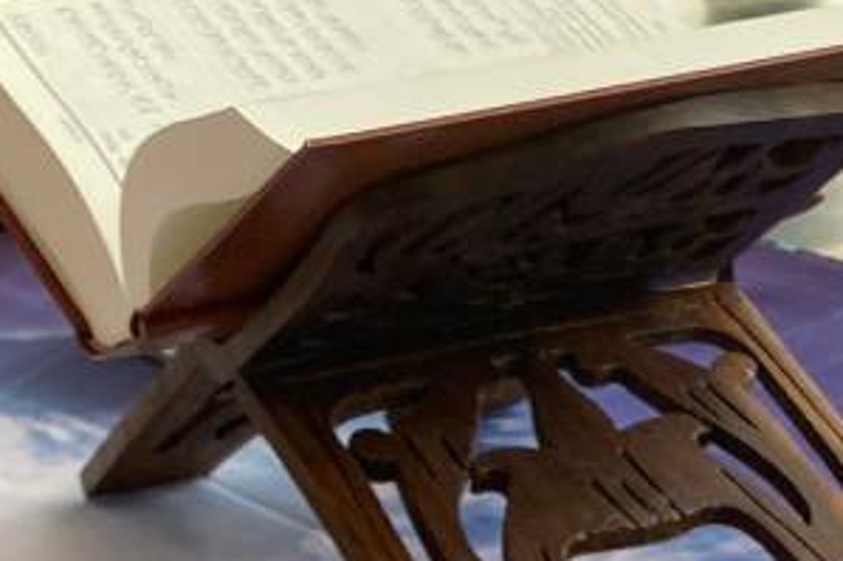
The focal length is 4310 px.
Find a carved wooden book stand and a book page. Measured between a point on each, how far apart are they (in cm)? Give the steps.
Carved wooden book stand: at (559, 336), depth ≈ 133.9 cm
Book page: at (458, 94), depth ≈ 118.2 cm
Difference across the image ≈ 6.7 cm
Depth difference = 133.9 − 118.2 = 15.7 cm
Straight-line distance = √(difference across the image² + depth difference²) = √(6.7² + 15.7²) = 17.1 cm
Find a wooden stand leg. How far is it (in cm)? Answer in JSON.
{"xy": [601, 489], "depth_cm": 129.5}
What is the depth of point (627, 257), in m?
1.330
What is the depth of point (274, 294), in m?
1.252
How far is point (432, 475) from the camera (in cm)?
128.5
